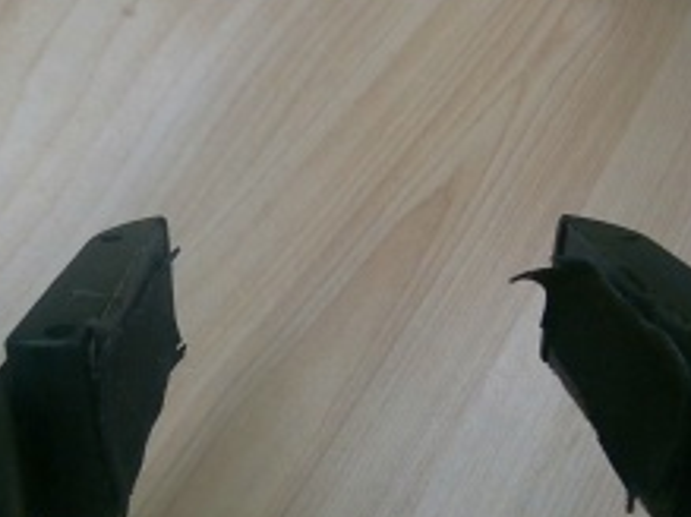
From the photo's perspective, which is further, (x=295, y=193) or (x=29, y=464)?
(x=295, y=193)

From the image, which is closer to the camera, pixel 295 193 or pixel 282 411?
pixel 282 411

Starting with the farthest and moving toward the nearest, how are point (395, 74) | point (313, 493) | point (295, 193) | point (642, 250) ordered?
point (395, 74) > point (295, 193) > point (313, 493) > point (642, 250)

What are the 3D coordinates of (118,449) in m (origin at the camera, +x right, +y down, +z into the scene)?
(-0.027, 0.022, 0.078)

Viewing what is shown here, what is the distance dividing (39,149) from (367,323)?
0.104m

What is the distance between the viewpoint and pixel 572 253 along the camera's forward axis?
102mm

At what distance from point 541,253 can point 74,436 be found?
164 mm

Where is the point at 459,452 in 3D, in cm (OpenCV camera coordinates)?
(3.0, 5.2, 18.3)

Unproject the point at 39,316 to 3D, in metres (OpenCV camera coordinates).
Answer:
(-0.035, 0.007, 0.077)

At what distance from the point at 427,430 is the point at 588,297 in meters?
0.097

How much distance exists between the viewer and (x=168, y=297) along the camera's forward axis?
0.327 feet

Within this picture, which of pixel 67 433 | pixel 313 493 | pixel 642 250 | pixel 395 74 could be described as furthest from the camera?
pixel 395 74

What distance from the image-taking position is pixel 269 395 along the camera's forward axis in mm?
178

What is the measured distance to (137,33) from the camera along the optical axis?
0.686ft

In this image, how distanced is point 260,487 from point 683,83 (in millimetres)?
200

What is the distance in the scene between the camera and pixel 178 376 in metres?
0.175

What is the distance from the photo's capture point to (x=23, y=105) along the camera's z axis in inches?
7.59

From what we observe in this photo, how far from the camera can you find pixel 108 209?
187mm

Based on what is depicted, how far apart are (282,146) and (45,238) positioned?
0.236 ft

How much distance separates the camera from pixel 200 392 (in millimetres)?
174

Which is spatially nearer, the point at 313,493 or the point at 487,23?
the point at 313,493

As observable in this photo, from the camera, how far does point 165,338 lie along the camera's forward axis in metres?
0.098

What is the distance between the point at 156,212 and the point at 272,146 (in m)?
0.040
